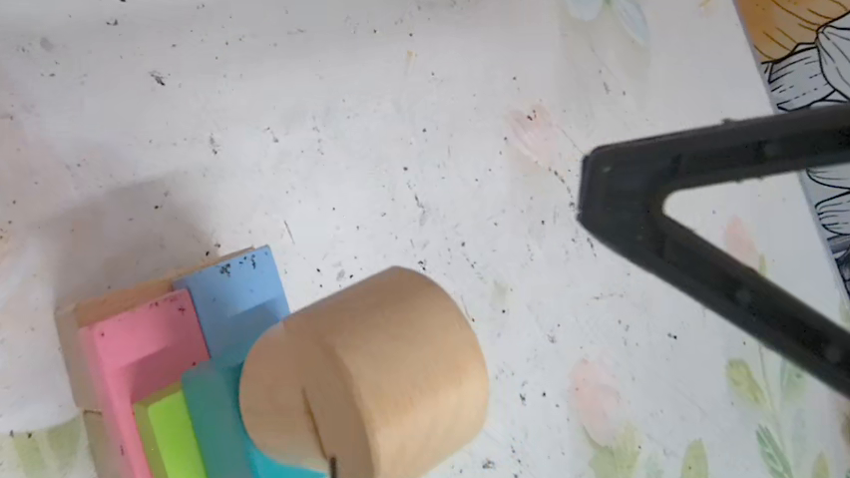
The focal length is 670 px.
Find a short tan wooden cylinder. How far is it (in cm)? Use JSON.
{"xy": [370, 383], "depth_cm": 11.2}
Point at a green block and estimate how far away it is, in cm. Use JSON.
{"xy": [173, 450], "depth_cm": 16.6}
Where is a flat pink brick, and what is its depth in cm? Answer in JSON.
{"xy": [138, 350], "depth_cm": 18.0}
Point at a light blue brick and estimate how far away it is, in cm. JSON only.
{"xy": [230, 288], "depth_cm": 19.8}
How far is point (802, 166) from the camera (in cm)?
11.9
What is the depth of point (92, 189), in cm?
22.8
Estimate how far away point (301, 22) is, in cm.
29.3
